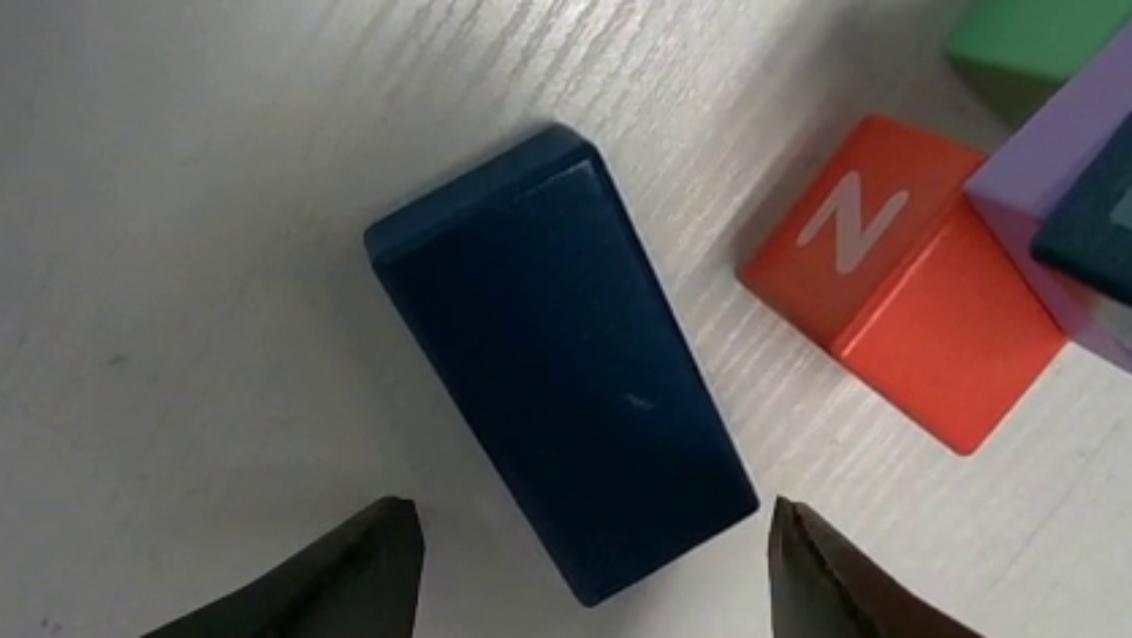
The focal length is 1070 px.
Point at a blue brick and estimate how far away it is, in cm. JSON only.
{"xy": [517, 275], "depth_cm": 12.7}
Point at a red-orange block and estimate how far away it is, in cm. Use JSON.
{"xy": [886, 267], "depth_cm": 12.6}
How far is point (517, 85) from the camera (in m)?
0.131
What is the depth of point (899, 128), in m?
0.138
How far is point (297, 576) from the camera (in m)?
0.111
